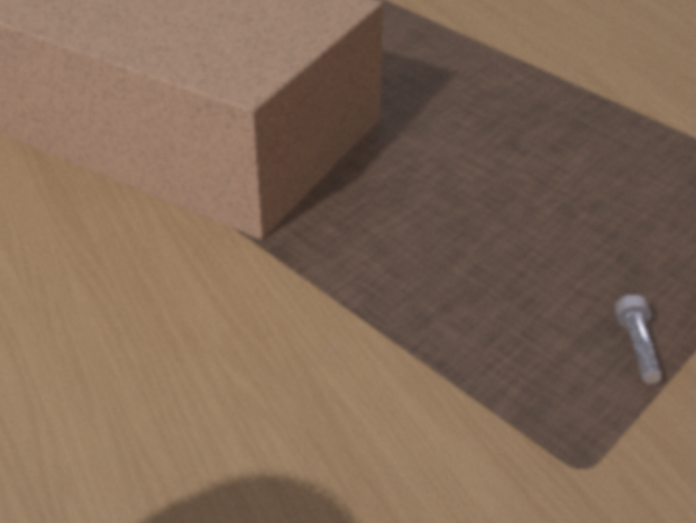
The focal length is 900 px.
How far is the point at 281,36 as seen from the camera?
0.466 metres

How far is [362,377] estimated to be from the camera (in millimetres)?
405

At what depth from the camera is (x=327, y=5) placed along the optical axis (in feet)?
1.613

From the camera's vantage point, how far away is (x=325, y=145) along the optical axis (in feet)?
1.627

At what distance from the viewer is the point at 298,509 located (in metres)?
0.357

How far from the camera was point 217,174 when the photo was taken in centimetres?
45.5

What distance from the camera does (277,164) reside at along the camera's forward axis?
1.491ft

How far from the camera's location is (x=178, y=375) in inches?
15.96
